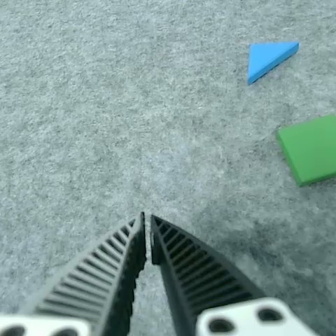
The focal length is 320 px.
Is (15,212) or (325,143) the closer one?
(325,143)

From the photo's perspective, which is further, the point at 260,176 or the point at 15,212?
the point at 15,212

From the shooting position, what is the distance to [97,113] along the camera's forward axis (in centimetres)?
24.4

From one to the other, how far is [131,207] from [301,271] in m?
0.103

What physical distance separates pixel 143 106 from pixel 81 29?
0.406 ft

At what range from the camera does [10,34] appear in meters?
0.323

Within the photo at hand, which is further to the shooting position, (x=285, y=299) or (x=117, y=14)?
(x=117, y=14)

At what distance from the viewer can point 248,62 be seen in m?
0.238

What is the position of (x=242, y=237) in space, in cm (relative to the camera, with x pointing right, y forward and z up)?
(4.1, 17.4, -3.9)

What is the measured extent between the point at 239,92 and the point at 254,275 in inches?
5.00

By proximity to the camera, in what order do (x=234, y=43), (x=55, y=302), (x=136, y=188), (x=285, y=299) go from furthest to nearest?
(x=234, y=43)
(x=136, y=188)
(x=285, y=299)
(x=55, y=302)

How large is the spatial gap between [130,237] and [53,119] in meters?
0.170

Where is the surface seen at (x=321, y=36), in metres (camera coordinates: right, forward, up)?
(0.116, 0.238, 0.100)

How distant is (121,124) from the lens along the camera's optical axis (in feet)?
0.765

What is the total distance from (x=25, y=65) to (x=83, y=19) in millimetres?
71

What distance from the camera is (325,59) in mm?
226

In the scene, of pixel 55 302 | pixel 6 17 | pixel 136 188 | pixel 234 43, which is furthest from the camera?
pixel 6 17

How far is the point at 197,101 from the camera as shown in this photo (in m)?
0.230

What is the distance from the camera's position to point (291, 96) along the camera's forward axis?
21.6 cm

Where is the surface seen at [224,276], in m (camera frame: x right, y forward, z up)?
(0.016, 0.091, -0.032)

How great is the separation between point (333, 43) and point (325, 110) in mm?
64

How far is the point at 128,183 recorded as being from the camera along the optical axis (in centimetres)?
20.8

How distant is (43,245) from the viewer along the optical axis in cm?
20.0
